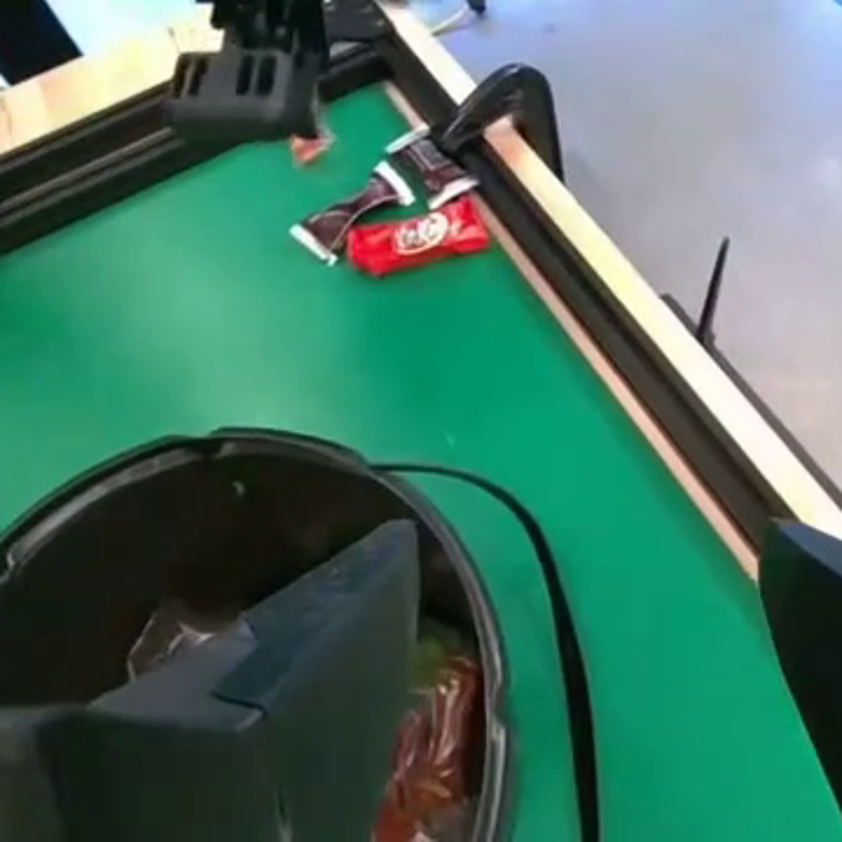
Sideways bump of the red wrapper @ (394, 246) with the gripper: leading edge is right or left, camera view?

Left

Would moving the gripper left in the camera's view bring it closer to the red wrapper?

Yes

Is the black bucket @ (206, 515)'s pixel x-coordinate greater than half the image width?

No

